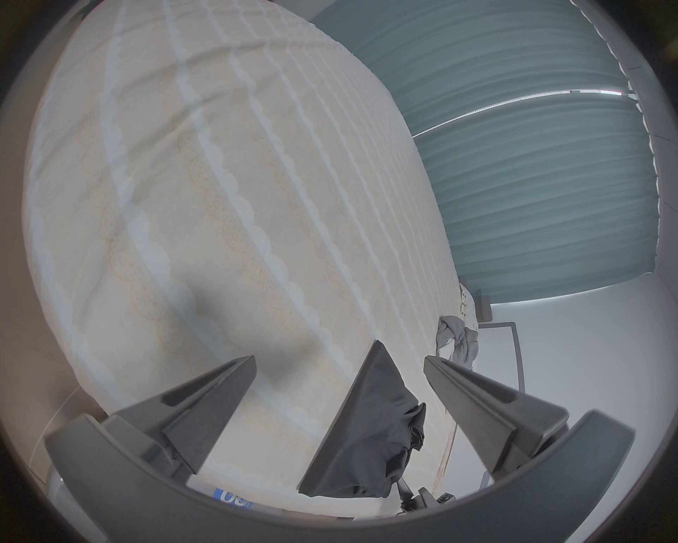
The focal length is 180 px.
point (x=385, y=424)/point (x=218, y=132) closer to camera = point (x=218, y=132)
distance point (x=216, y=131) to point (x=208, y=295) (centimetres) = 14.3
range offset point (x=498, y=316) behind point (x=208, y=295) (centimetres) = 121.9
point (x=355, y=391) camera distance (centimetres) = 20.1
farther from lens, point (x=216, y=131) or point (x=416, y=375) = point (x=416, y=375)
